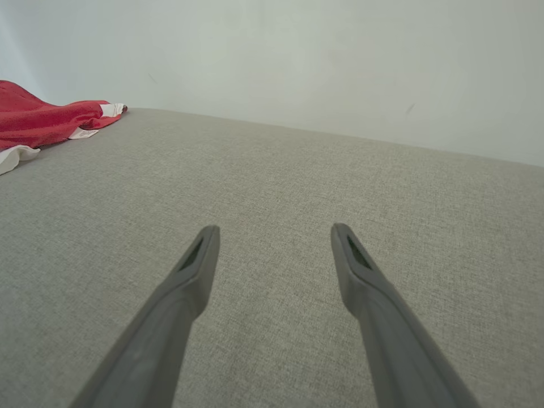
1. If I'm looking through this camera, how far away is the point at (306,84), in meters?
0.523 m
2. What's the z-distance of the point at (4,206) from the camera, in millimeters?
265 mm
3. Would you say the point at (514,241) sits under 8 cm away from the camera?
nope
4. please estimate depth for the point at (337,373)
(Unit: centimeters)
12.6 cm
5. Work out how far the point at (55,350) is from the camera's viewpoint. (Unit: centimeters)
15.0 cm
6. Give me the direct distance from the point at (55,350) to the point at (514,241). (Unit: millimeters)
296 mm
